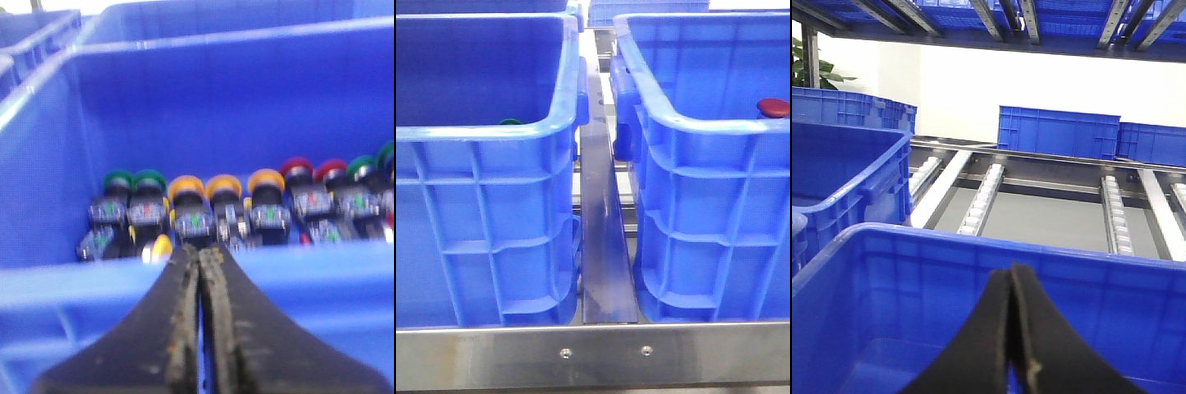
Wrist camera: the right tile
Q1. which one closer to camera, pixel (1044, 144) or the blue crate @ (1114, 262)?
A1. The blue crate @ (1114, 262)

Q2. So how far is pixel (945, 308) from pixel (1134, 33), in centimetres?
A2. Around 141.8 centimetres

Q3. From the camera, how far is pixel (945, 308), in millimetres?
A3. Around 463 millimetres

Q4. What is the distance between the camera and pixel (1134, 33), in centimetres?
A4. Around 150.4 centimetres

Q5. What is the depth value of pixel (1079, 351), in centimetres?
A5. Around 7.3 centimetres

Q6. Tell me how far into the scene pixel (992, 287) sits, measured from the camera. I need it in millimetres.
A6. Around 101 millimetres

